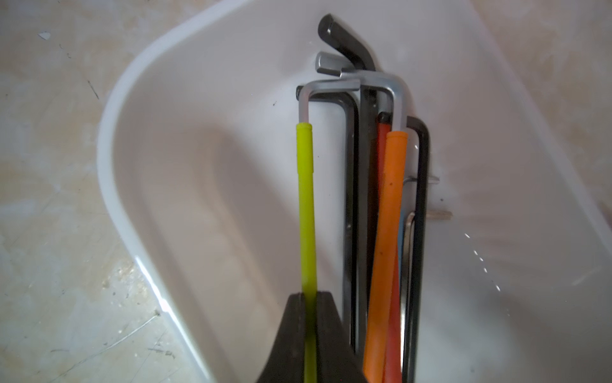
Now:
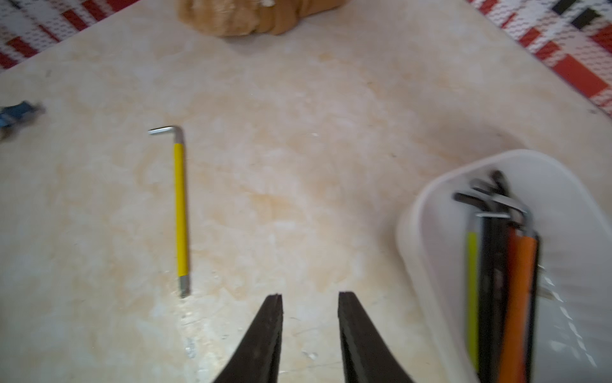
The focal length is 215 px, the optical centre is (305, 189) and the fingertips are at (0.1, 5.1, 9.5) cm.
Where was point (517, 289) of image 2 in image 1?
[386, 218]
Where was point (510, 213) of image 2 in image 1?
[377, 99]
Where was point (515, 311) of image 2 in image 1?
[385, 250]
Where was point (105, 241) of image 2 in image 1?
out of view
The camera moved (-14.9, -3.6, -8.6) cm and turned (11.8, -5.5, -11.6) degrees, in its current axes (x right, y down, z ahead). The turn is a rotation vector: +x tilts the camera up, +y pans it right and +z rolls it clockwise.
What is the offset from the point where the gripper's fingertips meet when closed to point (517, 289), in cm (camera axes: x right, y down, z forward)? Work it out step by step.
Same point in image 1: (386, 218)
Lens distortion: small
Without the rotation = (386, 218) rotated by (-11.8, 5.5, 11.6) degrees = (403, 287)
Shift in x = 403 - 517 = -114 px
Pixels from centre = 403 - 305 = 98 px
Depth = (focal length · move right - pixels from centre · move ahead) / shift = (215 · (-14.9) - 98 · (-8.6)) / (-114) = (-3203.5 - (-842.8)) / (-114) = -2360.7 / (-114) = 20.7 cm
Right of the camera ≈ 20.5 cm
Down from the camera ≈ 9.0 cm
Offset = (right, down, depth) - fingertips = (20.5, 9.0, 20.7) - (0.1, 5.1, 9.5) = (20.4, 3.9, 11.2) cm
Between the fingers? no
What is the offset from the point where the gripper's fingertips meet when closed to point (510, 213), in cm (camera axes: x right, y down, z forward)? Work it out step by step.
Same point in image 1: (377, 99)
Lens distortion: small
Without the rotation = (377, 99) rotated by (-11.8, 5.5, 11.6) degrees = (408, 162)
Shift in x = 408 - 510 = -102 px
Pixels from centre = 408 - 305 = 103 px
Depth = (focal length · move right - pixels from centre · move ahead) / shift = (215 · (-14.9) - 103 · (-8.6)) / (-102) = (-3203.5 - (-885.8)) / (-102) = -2317.7 / (-102) = 22.7 cm
Right of the camera = (x - centre x) · depth / focal length = (510 - 305) · 22.7 / 215 = 21.6 cm
Down from the camera = (y - centre y) · depth / focal length = (213 - 189) · 22.7 / 215 = 2.5 cm
Offset = (right, down, depth) - fingertips = (21.6, 2.5, 22.7) - (0.1, 5.1, 9.5) = (21.5, -2.6, 13.2) cm
Between the fingers? no
